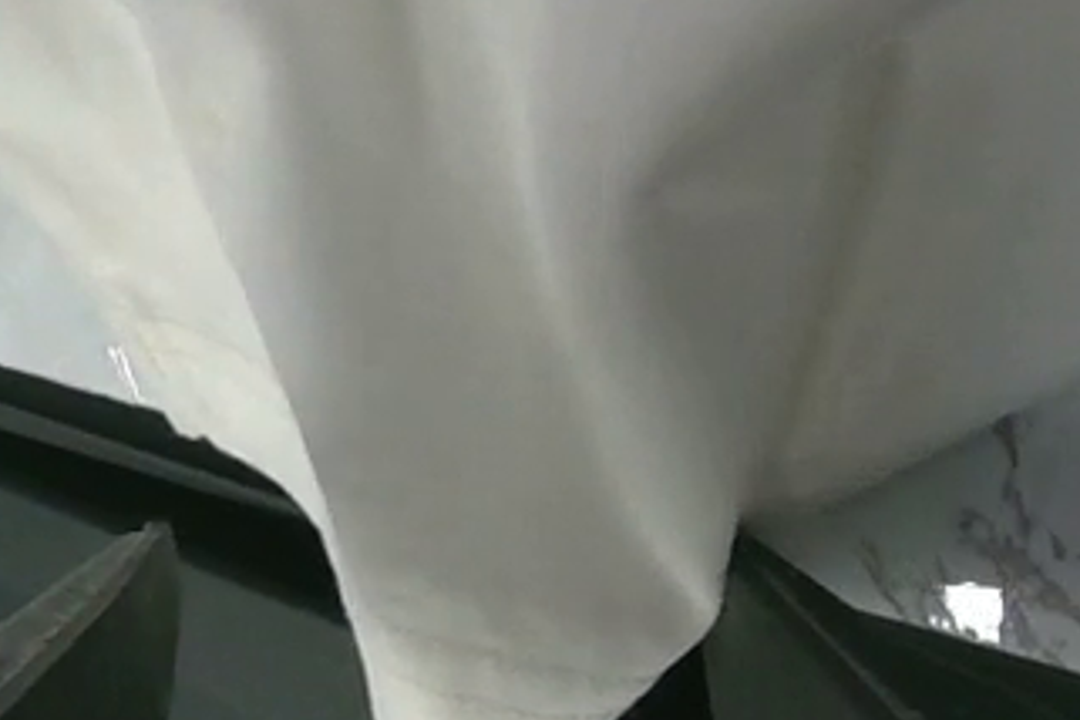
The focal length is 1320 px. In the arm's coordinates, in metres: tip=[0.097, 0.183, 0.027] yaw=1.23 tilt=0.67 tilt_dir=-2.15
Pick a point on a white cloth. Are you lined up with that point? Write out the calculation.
White cloth: at (600, 45)
Spot straight below the gripper: (438, 560)
Gap right in the image ≈ 0.011 m
Gap up in the image ≈ 0.063 m
Image right, in the arm's axes = (cos(yaw), sin(yaw)) = (cos(1.23), sin(1.23)) = (0.334, 0.942)
Image up, in the arm's axes = (-sin(yaw), cos(yaw)) = (-0.942, 0.334)
Move = gap right × image right + gap up × image up = 0.011 × (0.334, 0.942) + 0.063 × (-0.942, 0.334) = (-0.056, 0.031) m
Target = tip + move = (0.097, 0.183) + (-0.056, 0.031) = (0.041, 0.214) m
Length of the move = √((-0.056)² + 0.031²) = 0.064 m
Lined up (within 0.02 m)? 0.064 ≥ 0.02, so no
